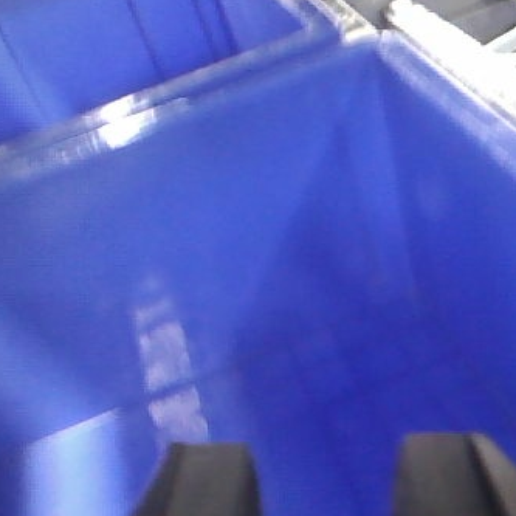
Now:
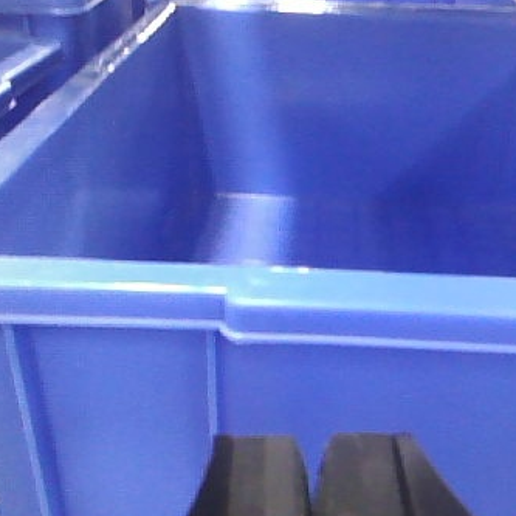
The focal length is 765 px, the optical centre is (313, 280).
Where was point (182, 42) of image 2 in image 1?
out of view
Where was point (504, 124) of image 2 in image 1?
[350, 204]
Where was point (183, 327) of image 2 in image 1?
out of view
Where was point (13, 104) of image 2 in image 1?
out of view
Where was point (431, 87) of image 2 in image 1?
[230, 201]
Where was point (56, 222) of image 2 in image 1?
out of view
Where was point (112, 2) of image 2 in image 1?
out of view
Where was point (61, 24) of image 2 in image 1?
out of view
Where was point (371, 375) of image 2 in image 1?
out of view
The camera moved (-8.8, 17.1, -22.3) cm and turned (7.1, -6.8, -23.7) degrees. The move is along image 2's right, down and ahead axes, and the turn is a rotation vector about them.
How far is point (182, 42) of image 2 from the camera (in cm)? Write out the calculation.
In image 1: out of view, so can't triangulate
Depth ≈ 65.4 cm
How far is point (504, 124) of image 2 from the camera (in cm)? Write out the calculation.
In image 1: (350, 204)
Lens distortion: small
With the camera's turn undone = (350, 204) rotated by (-7.1, 6.8, 23.7) degrees = (448, 336)
Parallax in y = 336 - 124 = 212 px
Pixels from centre = 336 - 280 = 56 px
Depth = (focal length * move down - pixels from centre * move ahead) / parallax = (765 * 17.1 - 56 * (-22.3)) / 212 = (13081.5 - (-1248.8)) / 212 = 14330.3 / 212 = 67.6 cm
